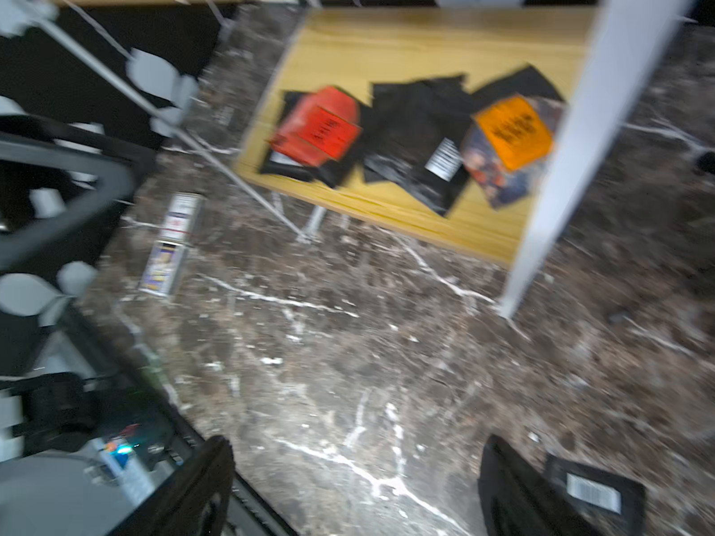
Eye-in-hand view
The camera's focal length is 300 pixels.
(1) Estimate the distance from the camera to the surface at (456, 212). Give it in mm. Use a full sentence.
Solution: Relative to the camera, the surface at (456, 212) sits at a depth of 223 millimetres.
(2) Estimate the distance from the camera to the surface at (522, 81). Give it in mm. Use a full sentence.
Solution: Relative to the camera, the surface at (522, 81) sits at a depth of 230 millimetres.
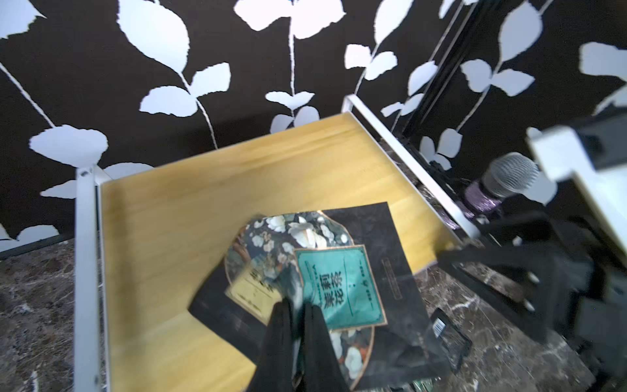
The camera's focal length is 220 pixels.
(3) Estimate the distance from the camera to the surface at (538, 34). Give it in mm. Use a full sentence.
Solution: Relative to the camera, the surface at (538, 34) sits at a depth of 470 millimetres.
(4) Estimate the distance from the camera to the surface at (177, 339). Give it in mm. Use a full sentence.
Solution: Relative to the camera, the surface at (177, 339) sits at a depth of 150 millimetres.
